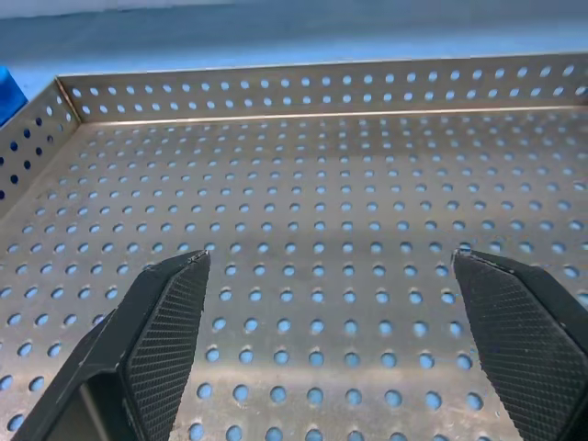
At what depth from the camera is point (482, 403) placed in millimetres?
145

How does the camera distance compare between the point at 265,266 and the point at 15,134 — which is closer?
the point at 265,266

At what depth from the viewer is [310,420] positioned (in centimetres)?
14.6

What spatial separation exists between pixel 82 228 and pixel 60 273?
1.36 inches

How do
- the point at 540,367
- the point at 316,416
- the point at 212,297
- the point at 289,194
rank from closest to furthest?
the point at 540,367 → the point at 316,416 → the point at 212,297 → the point at 289,194

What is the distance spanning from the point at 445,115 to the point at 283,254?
0.581ft

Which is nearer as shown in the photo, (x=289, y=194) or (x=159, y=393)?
(x=159, y=393)

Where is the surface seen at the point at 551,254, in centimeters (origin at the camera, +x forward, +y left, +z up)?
(19.1, -13.9, -1.7)

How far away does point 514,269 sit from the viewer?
0.257 ft

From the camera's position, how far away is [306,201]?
0.231 metres

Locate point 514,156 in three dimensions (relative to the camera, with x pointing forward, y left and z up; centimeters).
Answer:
(24.2, -15.2, 4.4)

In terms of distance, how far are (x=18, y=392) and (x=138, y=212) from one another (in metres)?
0.113

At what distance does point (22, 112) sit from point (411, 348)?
0.946 feet

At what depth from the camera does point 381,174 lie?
0.242 m

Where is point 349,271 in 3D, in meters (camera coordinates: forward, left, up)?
(0.195, -0.033, -0.027)

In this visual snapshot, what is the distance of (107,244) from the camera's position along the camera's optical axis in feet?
0.727

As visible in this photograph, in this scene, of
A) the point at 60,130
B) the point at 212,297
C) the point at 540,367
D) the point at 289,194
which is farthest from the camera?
the point at 60,130

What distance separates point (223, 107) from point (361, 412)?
23.9 cm

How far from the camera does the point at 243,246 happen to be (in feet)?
0.691

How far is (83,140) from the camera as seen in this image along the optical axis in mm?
298

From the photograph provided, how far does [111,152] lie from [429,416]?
0.272 meters

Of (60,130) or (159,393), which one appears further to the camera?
(60,130)

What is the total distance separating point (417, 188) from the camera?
0.765 ft
